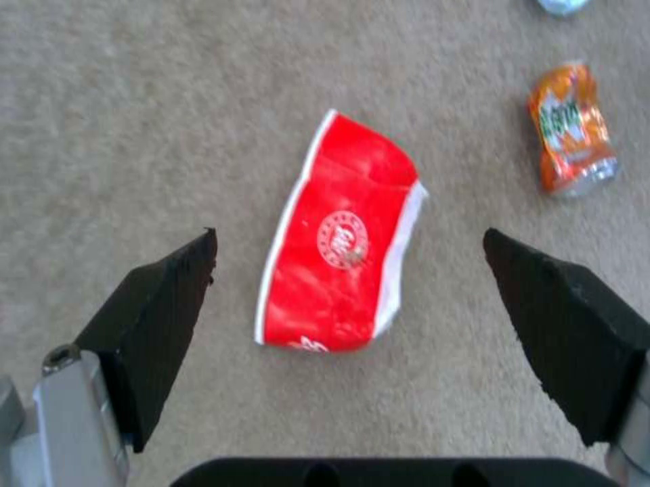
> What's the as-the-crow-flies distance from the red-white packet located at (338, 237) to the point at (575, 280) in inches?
Around 7.2 inches.
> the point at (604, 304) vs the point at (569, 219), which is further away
The point at (569, 219).
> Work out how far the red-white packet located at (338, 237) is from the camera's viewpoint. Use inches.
Around 10.3 inches.
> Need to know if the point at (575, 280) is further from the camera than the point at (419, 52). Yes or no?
No.
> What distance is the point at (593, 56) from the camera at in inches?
Around 16.1 inches.
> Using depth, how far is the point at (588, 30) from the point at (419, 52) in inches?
Around 9.4 inches.
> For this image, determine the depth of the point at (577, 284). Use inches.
Around 3.4 inches.
